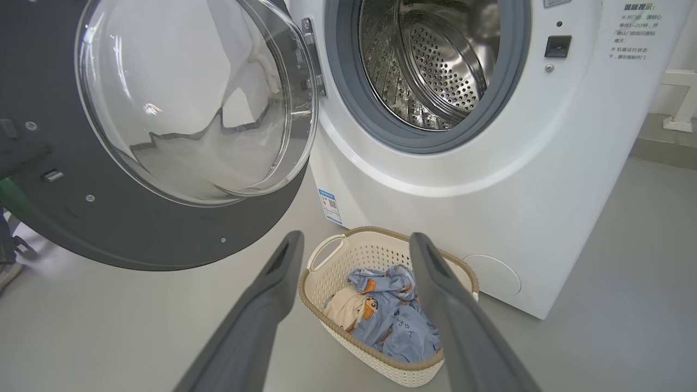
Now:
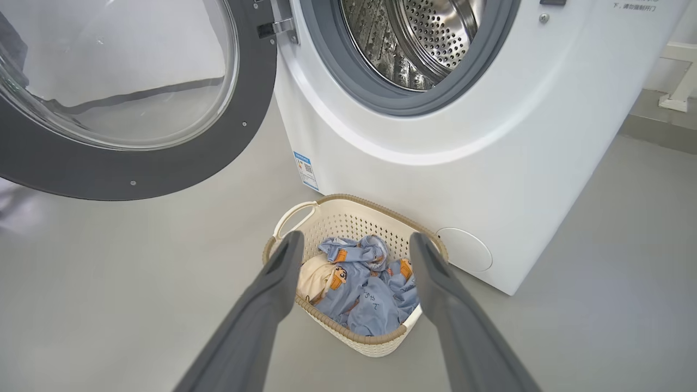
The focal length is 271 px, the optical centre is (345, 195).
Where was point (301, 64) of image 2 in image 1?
[328, 113]
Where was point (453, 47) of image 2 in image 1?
[461, 89]
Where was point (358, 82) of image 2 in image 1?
[381, 125]
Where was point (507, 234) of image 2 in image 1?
[533, 258]
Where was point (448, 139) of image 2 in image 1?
[469, 172]
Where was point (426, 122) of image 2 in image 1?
[447, 158]
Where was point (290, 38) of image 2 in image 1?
[319, 92]
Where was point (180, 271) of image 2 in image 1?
[212, 307]
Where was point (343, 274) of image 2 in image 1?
[374, 304]
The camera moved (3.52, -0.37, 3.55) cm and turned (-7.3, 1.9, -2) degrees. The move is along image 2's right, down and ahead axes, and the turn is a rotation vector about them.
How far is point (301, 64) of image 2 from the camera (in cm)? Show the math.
In image 1: (328, 113)
Lens distortion: small
With the camera's turn undone = (328, 113) rotated by (7.3, -1.9, 2) degrees = (322, 73)
Shift in x = 322 − 301 = 21 px
Pixels from centre = 322 − 345 = -23 px
Depth = (focal length × move right − pixels from centre × move ahead) ÷ shift = (271 × 3.52 − (-23) × 3.55) ÷ 21 = (953.92 − (-81.65)) ÷ 21 = 1035.57 ÷ 21 = 49.3 cm
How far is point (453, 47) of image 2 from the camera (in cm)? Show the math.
In image 1: (461, 89)
Lens distortion: small
With the camera's turn undone = (461, 89) rotated by (7.3, -1.9, 2) degrees = (461, 53)
Shift in x = 461 − 453 = 8 px, too small to triangulate
Estimated depth ≈ 60.6 cm
